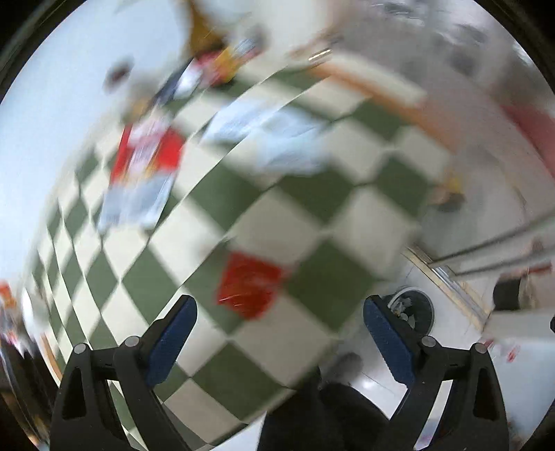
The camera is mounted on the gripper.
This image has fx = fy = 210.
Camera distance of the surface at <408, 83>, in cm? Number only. 23.8
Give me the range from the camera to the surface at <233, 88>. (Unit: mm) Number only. 259
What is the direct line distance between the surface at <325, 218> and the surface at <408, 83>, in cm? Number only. 29.9
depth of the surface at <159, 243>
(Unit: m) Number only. 0.215
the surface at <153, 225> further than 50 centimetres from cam no
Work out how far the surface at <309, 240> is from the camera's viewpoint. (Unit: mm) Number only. 192
